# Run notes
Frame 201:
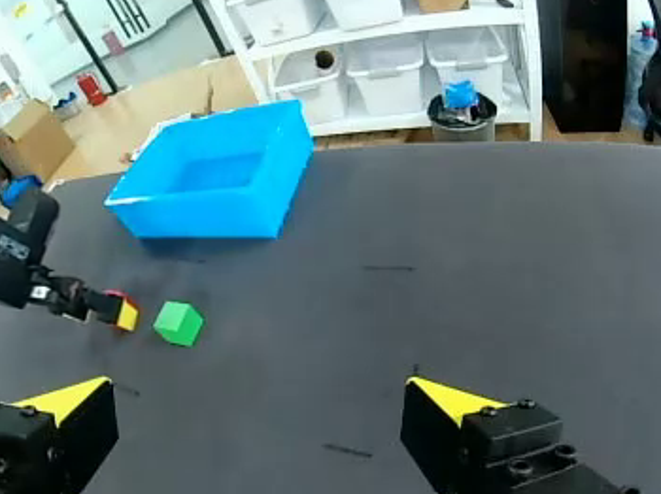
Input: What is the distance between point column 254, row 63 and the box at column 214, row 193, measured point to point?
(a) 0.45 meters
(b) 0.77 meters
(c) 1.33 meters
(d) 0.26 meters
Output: (c) 1.33 meters
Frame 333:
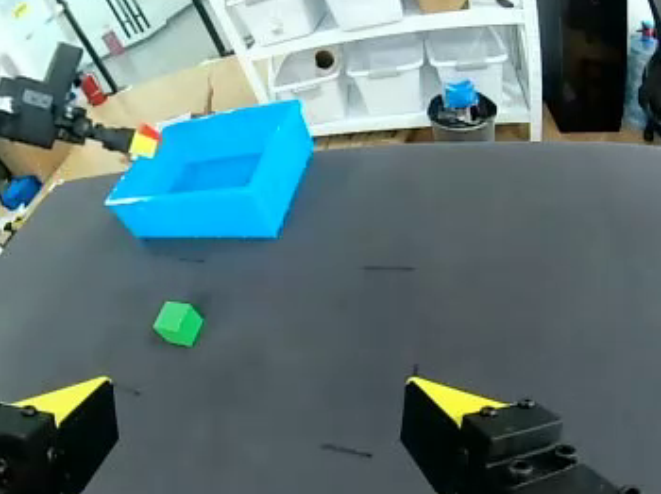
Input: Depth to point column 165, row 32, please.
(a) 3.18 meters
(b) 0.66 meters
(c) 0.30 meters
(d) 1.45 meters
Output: (a) 3.18 meters
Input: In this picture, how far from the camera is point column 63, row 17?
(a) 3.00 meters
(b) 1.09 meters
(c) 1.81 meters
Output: (a) 3.00 meters
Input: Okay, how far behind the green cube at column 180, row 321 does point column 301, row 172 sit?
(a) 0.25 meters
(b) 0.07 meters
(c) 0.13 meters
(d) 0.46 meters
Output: (c) 0.13 meters
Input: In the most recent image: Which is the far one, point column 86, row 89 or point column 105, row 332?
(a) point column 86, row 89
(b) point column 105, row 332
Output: (a) point column 86, row 89
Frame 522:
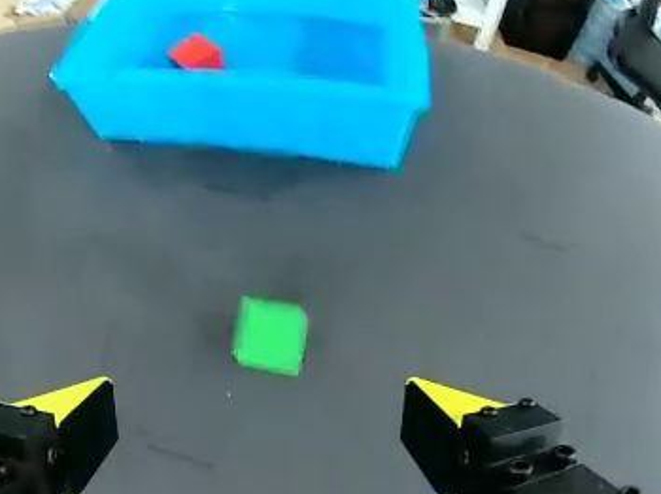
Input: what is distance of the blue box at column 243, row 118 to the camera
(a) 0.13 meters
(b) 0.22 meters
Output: (b) 0.22 meters
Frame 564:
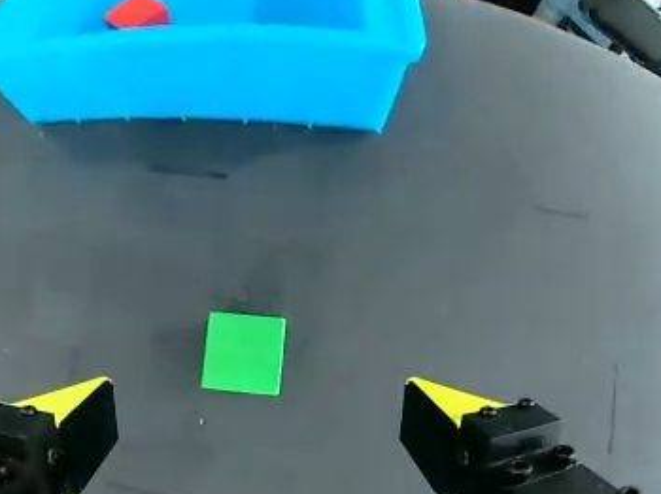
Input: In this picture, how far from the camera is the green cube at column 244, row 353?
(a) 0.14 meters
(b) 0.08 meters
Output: (a) 0.14 meters
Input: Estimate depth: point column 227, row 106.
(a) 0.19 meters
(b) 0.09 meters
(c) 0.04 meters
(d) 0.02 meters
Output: (a) 0.19 meters
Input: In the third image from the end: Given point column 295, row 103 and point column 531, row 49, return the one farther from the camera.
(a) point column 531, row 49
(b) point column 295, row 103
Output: (a) point column 531, row 49
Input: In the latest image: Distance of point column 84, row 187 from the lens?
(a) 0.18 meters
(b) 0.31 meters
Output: (a) 0.18 meters
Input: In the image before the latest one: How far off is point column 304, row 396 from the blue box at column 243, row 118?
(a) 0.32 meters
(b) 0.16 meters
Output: (b) 0.16 meters
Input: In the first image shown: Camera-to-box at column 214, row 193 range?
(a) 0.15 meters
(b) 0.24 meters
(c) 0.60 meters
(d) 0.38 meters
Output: (d) 0.38 meters
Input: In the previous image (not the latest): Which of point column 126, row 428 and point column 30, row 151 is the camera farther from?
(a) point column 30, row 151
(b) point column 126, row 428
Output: (a) point column 30, row 151
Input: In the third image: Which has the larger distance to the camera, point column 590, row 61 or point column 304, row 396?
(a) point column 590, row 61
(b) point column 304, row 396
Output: (a) point column 590, row 61
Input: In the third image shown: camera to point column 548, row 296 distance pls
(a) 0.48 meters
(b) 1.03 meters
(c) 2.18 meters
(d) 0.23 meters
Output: (d) 0.23 meters
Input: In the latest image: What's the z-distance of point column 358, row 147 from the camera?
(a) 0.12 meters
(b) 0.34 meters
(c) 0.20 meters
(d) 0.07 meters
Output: (c) 0.20 meters
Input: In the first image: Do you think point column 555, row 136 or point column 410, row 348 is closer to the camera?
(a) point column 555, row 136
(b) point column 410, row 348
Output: (b) point column 410, row 348
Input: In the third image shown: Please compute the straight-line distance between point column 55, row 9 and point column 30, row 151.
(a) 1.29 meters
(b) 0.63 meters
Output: (a) 1.29 meters
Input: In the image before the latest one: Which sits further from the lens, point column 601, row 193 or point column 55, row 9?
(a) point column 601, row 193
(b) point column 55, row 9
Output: (b) point column 55, row 9
